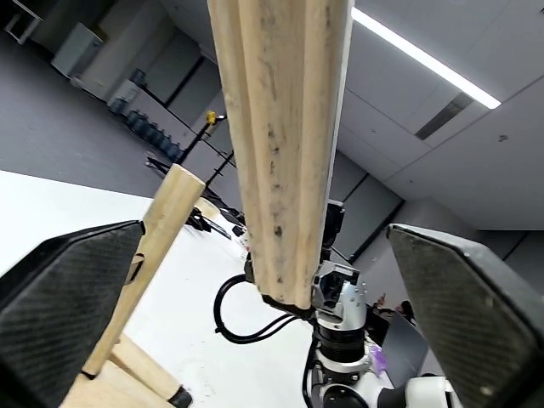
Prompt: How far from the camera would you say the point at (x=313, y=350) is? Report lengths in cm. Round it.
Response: 35

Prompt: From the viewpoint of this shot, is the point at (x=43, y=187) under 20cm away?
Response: nope

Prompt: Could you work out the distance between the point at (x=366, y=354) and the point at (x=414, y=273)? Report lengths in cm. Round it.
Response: 31

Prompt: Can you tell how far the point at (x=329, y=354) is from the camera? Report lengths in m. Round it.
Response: 0.33

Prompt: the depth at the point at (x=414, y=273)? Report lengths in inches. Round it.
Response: 3

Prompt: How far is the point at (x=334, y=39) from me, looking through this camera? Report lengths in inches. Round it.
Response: 3

